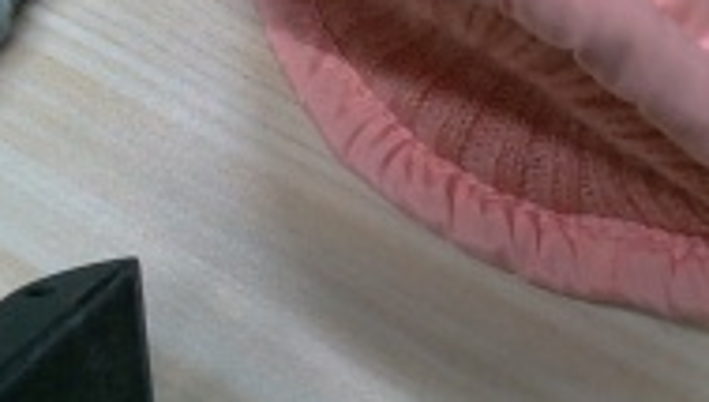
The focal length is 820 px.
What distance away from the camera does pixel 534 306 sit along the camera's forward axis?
0.339ft

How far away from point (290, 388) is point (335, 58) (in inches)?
1.90

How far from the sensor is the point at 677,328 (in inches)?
3.92

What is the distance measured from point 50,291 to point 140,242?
3.9 cm

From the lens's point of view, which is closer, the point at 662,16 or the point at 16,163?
the point at 662,16

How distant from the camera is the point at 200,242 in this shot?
0.374 ft

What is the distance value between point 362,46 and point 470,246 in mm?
34

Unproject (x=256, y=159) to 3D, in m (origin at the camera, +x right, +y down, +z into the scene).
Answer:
(-0.013, -0.006, 0.120)

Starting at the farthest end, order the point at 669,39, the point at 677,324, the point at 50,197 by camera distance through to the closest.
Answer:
the point at 50,197 → the point at 677,324 → the point at 669,39

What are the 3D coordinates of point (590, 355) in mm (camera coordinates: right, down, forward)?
(30, 19, 99)

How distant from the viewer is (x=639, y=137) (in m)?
0.090

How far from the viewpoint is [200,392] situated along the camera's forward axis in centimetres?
10.4

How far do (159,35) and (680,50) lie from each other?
8.7cm

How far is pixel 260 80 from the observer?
0.126 metres

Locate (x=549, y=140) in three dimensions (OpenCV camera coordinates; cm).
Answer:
(2.6, -0.8, 10.5)

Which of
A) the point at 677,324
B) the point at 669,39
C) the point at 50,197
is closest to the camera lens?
the point at 669,39

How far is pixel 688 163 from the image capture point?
0.294 feet

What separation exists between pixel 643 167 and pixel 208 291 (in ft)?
0.192

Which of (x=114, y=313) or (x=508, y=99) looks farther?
(x=508, y=99)

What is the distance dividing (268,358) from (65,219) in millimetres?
36

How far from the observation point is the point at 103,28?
135 mm

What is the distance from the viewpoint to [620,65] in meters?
0.070
